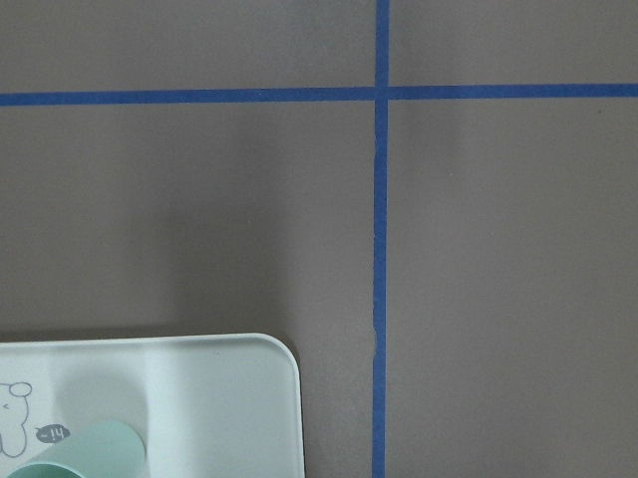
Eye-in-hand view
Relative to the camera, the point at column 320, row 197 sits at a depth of thirty-six centimetres.
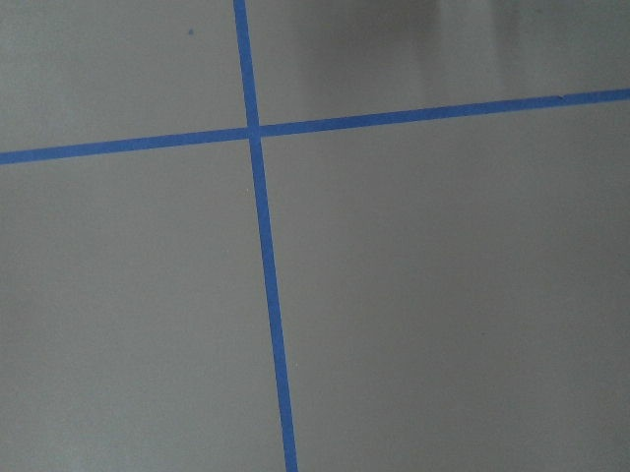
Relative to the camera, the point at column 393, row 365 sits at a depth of thirty-nine centimetres.
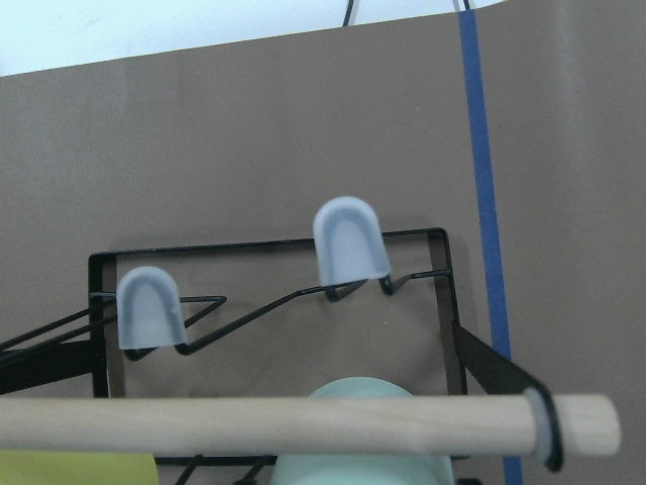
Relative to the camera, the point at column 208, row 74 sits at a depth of thirty-three centimetres.
